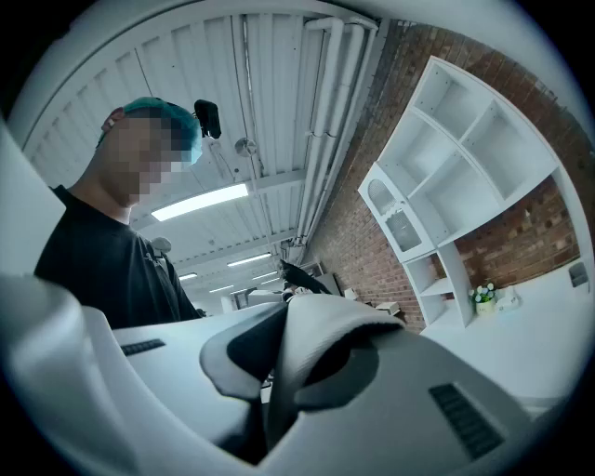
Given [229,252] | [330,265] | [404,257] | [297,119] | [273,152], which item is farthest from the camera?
[229,252]

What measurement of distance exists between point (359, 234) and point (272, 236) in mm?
2405

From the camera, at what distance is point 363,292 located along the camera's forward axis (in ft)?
6.486

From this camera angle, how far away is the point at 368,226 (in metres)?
1.549

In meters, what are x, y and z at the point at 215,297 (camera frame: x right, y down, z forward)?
(-2.419, 1.897, 3.679)

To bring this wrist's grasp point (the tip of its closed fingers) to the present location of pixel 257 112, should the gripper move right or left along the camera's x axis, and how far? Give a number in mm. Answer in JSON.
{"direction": "left", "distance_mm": 381}

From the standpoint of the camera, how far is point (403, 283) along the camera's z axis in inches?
46.32

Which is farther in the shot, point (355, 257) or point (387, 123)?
point (355, 257)

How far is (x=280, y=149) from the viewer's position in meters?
1.641

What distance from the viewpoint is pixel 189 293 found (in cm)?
359.5

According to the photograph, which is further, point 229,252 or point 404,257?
point 229,252

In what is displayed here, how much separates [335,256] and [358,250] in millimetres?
841

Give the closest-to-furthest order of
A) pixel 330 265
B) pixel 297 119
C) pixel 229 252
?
pixel 297 119 < pixel 330 265 < pixel 229 252

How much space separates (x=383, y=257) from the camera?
1410 mm

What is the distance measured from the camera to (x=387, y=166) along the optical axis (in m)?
0.803

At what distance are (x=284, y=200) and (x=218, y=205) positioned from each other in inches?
46.03

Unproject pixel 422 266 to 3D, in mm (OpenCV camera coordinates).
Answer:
(897, 224, 787)

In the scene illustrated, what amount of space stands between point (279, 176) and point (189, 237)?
232.1 cm

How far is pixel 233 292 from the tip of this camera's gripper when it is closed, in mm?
4484

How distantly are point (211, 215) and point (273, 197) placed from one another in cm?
117.7

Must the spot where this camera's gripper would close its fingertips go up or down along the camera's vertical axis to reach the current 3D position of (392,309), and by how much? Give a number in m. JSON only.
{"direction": "down", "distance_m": 0.752}

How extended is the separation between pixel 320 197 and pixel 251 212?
133.4 centimetres

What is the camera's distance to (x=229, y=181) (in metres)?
1.793

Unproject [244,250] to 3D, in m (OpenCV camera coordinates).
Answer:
(-1.345, 0.409, 3.512)

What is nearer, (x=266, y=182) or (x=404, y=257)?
(x=404, y=257)

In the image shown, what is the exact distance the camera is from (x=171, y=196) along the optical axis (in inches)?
62.46

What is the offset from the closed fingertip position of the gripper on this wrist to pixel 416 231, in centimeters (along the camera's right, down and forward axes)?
(70.0, -6.9, 55.4)
